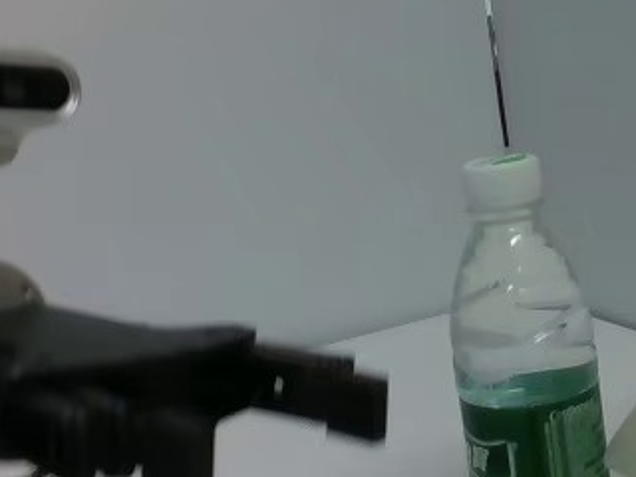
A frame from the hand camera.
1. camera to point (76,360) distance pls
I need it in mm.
364 mm
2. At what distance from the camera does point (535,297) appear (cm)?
46.9 cm
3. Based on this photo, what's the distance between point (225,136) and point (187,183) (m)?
0.043 m
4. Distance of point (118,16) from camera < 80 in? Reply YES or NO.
YES
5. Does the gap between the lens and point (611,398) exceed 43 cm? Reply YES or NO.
YES
